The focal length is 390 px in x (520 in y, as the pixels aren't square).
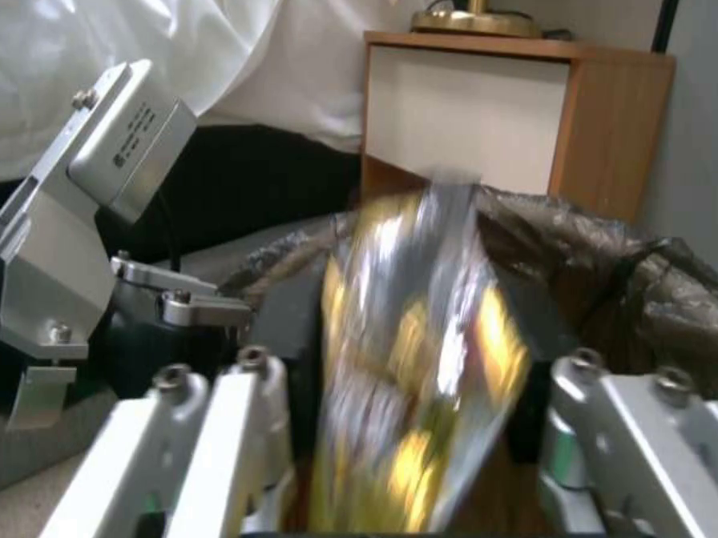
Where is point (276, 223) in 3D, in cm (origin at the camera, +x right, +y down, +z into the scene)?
(-14.6, -6.0, 69.5)

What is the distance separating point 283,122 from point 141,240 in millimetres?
248

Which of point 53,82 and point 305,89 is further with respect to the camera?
point 305,89

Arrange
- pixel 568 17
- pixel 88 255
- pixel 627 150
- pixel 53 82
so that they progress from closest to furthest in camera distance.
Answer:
1. pixel 88 255
2. pixel 53 82
3. pixel 627 150
4. pixel 568 17

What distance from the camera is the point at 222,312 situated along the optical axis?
179 millimetres

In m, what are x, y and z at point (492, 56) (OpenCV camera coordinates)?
(0.162, -0.193, 0.467)

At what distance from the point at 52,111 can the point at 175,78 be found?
12.9 cm

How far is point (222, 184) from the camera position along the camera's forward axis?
0.61 metres

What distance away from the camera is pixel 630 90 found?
0.48 m

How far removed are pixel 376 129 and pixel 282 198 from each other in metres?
0.19

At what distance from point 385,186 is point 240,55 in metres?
0.34

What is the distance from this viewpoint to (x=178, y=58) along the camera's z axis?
462 millimetres

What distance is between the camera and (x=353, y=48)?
26.50 inches

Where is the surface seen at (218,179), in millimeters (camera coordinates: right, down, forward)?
(-217, -104, 606)

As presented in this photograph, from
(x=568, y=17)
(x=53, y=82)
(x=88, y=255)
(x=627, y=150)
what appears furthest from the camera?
(x=568, y=17)

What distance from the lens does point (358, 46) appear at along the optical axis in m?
0.68

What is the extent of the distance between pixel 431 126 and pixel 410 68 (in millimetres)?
75

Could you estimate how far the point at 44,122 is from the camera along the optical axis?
430 millimetres

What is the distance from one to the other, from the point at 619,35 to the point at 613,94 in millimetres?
251

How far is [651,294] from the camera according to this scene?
111 mm

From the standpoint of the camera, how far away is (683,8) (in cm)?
55.8

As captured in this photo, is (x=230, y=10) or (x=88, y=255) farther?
(x=230, y=10)
